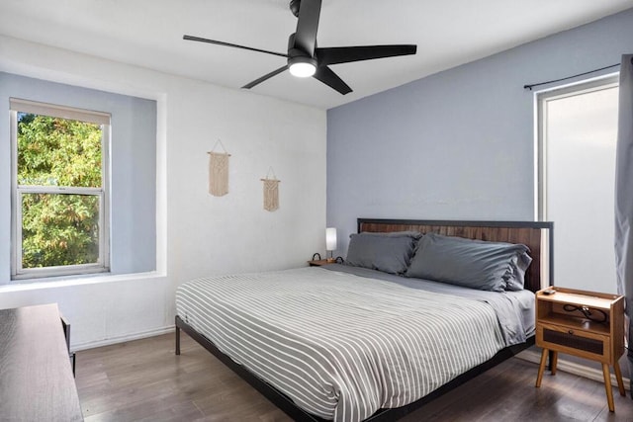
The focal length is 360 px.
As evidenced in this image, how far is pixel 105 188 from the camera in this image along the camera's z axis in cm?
365

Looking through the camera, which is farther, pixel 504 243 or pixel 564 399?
pixel 504 243

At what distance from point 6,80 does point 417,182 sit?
12.7ft

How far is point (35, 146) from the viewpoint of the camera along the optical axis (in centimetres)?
331

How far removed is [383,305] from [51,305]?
1.80 meters

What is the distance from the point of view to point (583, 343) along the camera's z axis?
2.29 meters

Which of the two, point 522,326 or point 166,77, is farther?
point 166,77

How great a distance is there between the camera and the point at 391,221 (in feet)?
13.2

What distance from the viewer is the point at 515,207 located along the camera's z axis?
3.02 metres

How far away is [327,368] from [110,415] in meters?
1.55

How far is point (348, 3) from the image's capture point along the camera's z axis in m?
2.39

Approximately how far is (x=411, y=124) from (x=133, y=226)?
3092mm

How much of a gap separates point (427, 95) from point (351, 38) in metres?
1.21

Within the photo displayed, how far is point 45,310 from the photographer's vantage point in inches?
69.1

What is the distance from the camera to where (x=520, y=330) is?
243cm

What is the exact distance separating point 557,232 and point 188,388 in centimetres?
300

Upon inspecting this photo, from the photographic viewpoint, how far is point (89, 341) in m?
3.24

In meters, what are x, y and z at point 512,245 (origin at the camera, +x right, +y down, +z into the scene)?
(1.53, 0.27, 2.84)

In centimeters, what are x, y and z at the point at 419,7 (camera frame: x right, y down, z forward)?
(69, -137, 244)

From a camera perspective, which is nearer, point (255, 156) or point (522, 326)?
point (522, 326)

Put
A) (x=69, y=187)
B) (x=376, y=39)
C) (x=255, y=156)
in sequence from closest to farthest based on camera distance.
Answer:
(x=376, y=39)
(x=69, y=187)
(x=255, y=156)

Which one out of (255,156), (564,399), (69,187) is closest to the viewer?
(564,399)

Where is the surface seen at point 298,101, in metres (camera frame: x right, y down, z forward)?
(-0.23, -1.39, 4.60)
